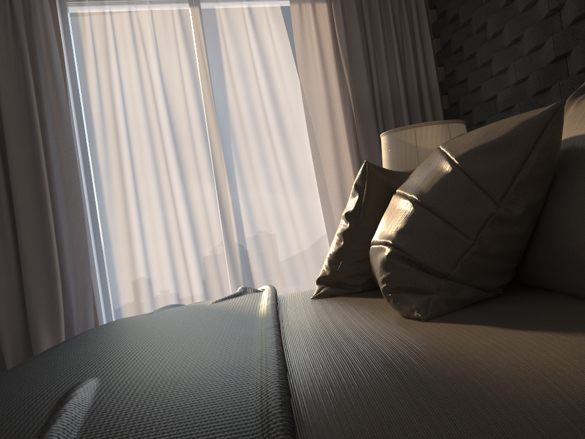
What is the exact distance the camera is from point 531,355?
800 millimetres

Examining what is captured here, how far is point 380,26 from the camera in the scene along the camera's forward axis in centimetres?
405

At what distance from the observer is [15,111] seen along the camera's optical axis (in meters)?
3.55

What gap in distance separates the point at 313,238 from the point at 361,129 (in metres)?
0.82

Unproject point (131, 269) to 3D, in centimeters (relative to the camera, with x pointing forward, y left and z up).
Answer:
(370, 98, -31)

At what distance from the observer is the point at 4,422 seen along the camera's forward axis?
862 mm

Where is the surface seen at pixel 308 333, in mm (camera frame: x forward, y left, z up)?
(1201, -33, -235)

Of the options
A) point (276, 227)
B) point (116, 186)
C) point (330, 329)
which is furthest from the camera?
point (276, 227)

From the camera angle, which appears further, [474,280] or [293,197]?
[293,197]

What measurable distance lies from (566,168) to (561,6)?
1.55m

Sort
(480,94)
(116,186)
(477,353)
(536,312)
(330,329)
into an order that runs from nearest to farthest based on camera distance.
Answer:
(477,353), (536,312), (330,329), (480,94), (116,186)

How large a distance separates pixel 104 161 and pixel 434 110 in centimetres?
222

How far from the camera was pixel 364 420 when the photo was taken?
2.32ft

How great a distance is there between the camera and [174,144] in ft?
12.5

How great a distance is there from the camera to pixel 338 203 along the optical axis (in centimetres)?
396

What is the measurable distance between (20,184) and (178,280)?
1.04m

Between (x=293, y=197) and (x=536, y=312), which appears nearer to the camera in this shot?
(x=536, y=312)

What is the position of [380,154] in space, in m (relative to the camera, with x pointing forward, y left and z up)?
(3.96, -0.61, 0.45)

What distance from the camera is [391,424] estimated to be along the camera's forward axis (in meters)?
0.69

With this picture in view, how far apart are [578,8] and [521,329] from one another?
1.77 m

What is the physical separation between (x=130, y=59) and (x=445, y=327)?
324 cm

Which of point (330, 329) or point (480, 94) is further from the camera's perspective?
point (480, 94)

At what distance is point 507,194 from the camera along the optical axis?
3.83 ft
